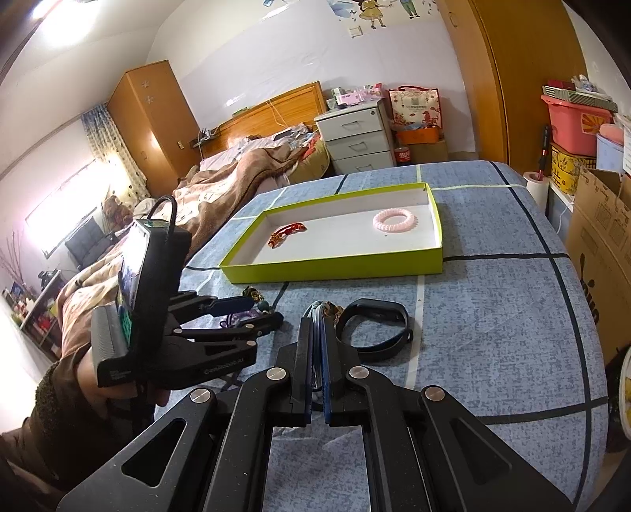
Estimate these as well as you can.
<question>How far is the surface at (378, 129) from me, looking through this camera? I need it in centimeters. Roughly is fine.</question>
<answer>It's 120 centimeters away.</answer>
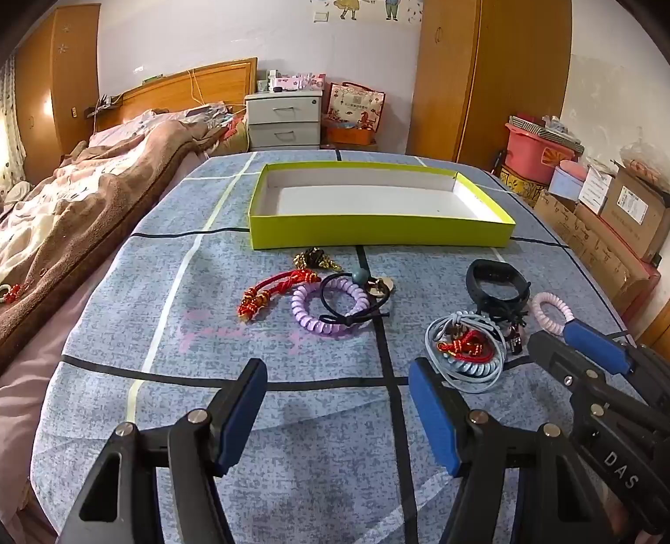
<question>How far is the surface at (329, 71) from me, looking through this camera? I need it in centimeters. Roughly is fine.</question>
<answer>It's 142 centimeters away.</answer>
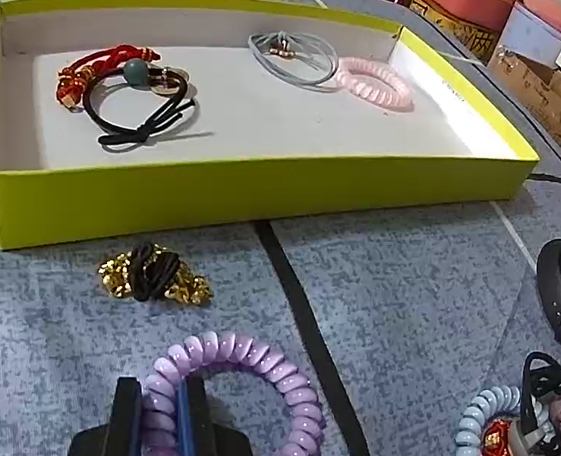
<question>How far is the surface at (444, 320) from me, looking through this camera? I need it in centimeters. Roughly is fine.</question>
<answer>It's 18 centimeters away.</answer>
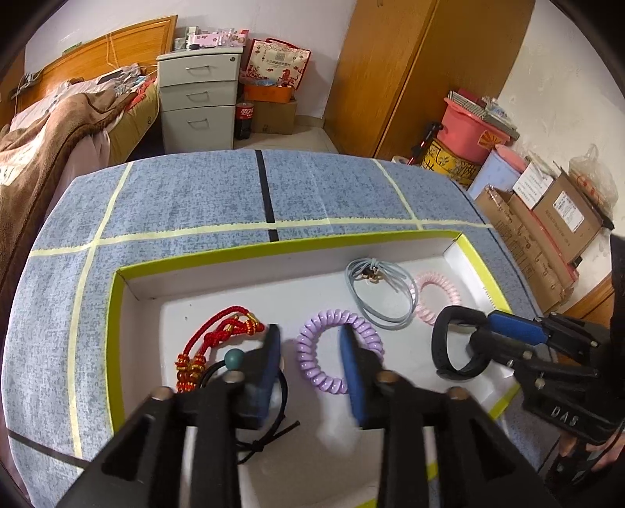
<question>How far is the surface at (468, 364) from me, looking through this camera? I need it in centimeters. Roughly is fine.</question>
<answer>It's 15 centimeters away.</answer>
